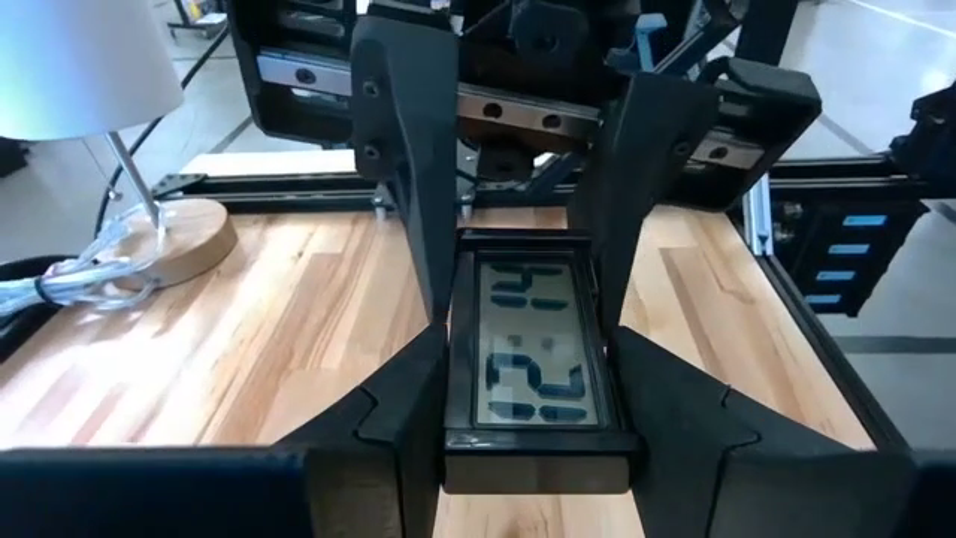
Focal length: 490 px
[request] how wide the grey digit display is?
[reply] Around 22 millimetres across.
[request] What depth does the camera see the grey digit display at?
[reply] 92 millimetres or so.
